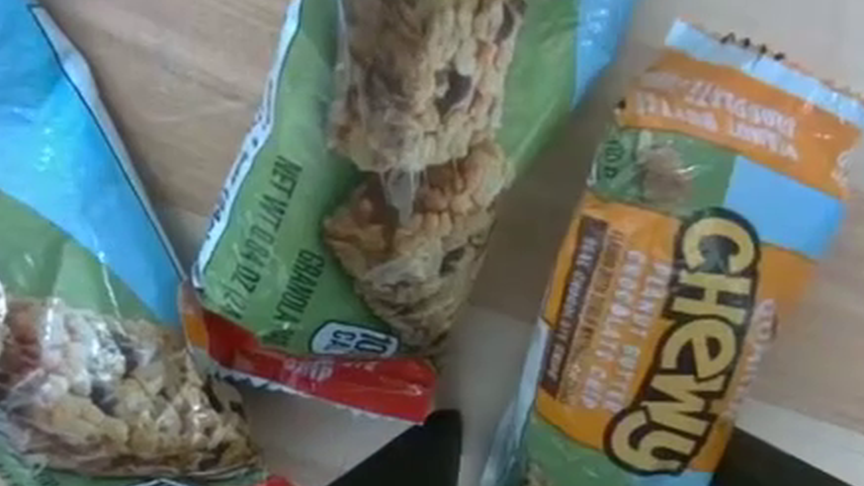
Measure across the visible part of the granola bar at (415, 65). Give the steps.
Actual size ≈ 1.9 cm
Edge pixels: (340, 58), (505, 74)
Size in pixels = √((505 - 340)² + (74 - 58)²) = 166 px
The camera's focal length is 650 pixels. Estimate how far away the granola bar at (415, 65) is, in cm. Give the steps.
Distance = focal length · actual size / size in pixels = 650 · 1.9 / 166 = 7.4 cm
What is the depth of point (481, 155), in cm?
7.7
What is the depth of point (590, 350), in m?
0.076
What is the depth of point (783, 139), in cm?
6.7
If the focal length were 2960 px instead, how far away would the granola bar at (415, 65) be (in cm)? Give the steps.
Distance = focal length · actual size / size in pixels = 2960 · 1.9 / 166 = 33.9 cm
